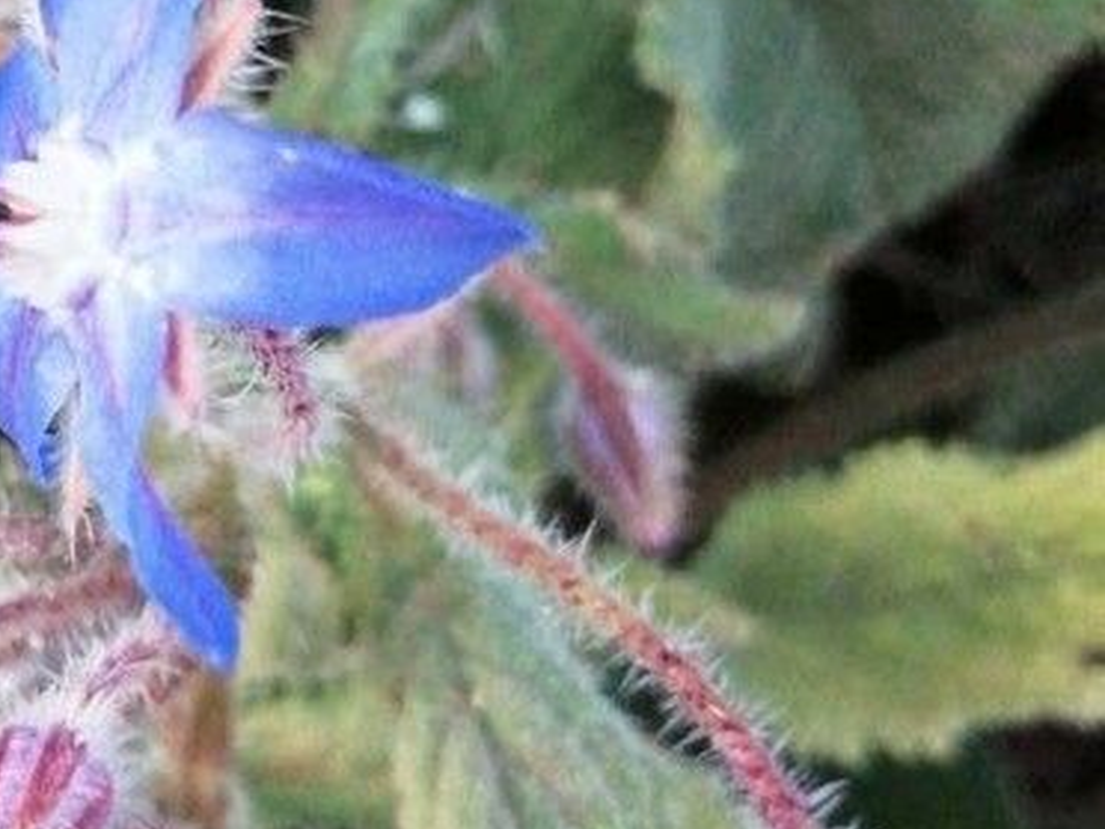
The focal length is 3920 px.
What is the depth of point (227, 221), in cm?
10.9
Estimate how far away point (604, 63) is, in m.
0.180
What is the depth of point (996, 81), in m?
0.177
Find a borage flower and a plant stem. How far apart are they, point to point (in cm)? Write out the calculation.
Borage flower: at (155, 194), depth ≈ 11.1 cm
Plant stem: at (610, 631), depth ≈ 12.1 cm
Gap across the image ≈ 1.9 cm
Depth gap = 12.1 - 11.1 = 1.0 cm
Distance = sqrt(gap across the image^2 + depth gap^2) = sqrt(1.9^2 + 1.0^2) = 2.1 cm
